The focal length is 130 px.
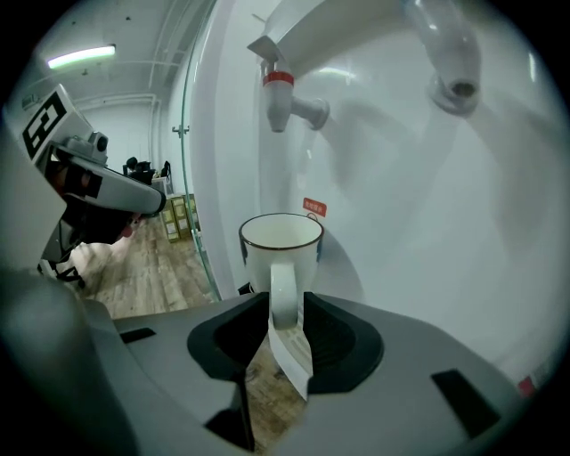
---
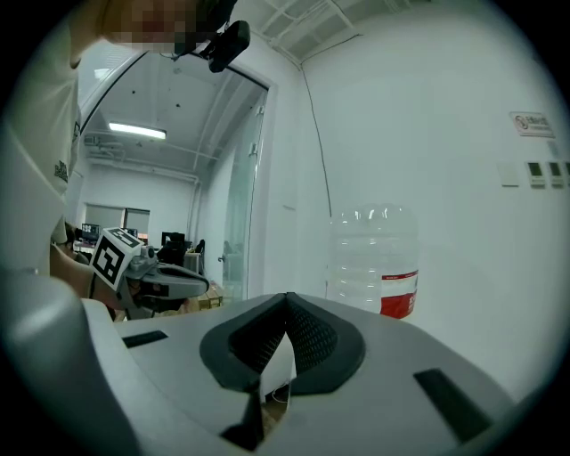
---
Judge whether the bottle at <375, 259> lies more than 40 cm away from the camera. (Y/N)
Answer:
N
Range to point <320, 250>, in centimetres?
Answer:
Roughly 67 cm from the viewpoint.
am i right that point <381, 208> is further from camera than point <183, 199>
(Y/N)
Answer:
N
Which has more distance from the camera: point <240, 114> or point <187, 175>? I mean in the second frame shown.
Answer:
I'd go with point <187, 175>.
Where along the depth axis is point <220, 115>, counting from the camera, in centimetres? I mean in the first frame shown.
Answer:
It's 34 cm away.
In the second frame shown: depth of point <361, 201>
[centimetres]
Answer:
53 cm or so.
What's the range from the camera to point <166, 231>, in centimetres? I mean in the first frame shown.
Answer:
Looks like 108 cm.
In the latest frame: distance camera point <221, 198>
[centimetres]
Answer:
Roughly 213 cm from the viewpoint.
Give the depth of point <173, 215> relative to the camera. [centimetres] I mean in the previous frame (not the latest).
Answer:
Approximately 112 cm.
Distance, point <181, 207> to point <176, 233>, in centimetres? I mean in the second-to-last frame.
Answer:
approx 27 cm
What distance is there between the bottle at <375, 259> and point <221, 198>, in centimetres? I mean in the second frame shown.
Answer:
I'd say 235 cm.
